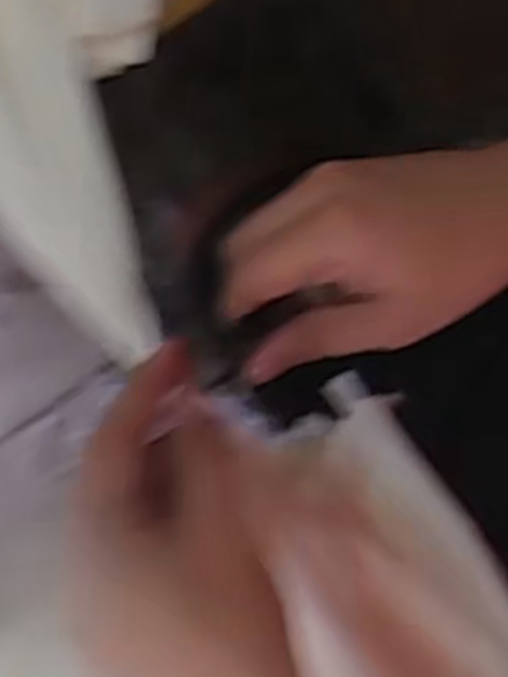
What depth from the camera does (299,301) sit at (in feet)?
1.39

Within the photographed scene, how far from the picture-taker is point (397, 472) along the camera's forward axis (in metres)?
0.51

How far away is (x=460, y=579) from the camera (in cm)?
49.5

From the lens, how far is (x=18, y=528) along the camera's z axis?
3.514ft

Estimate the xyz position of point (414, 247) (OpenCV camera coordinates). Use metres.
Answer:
(0.061, -0.035, 0.398)

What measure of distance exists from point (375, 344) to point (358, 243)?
0.05 meters

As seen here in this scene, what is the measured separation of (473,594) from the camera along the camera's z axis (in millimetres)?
493

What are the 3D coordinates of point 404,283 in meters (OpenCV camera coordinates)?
(0.058, -0.021, 0.400)

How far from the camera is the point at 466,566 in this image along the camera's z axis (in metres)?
0.50

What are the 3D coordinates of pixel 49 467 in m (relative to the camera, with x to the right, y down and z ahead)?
(-0.198, 0.122, 1.094)

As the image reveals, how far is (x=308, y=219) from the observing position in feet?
1.29

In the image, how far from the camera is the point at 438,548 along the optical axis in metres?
0.50

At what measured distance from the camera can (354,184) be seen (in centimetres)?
39.8
